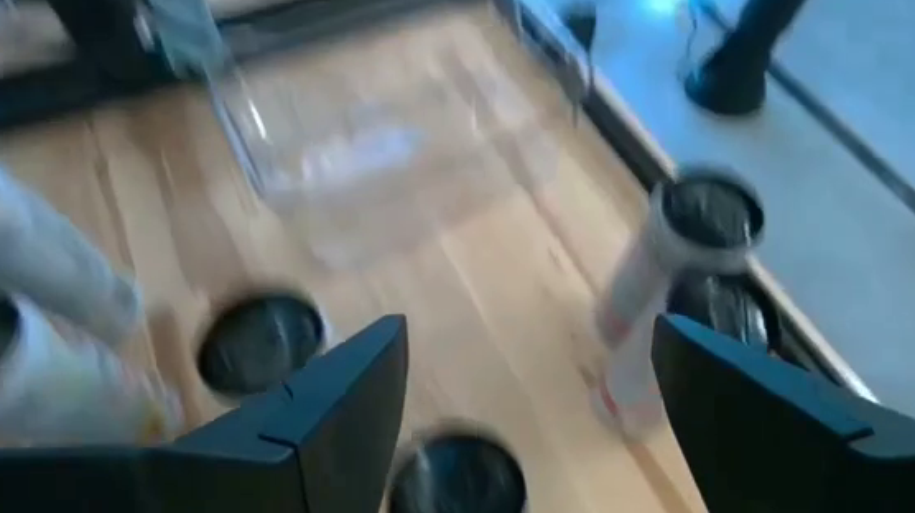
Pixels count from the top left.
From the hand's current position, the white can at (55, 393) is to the left.
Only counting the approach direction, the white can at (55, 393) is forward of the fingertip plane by 106 mm.
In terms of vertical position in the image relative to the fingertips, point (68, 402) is further down.
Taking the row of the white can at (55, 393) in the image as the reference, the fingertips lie above it.
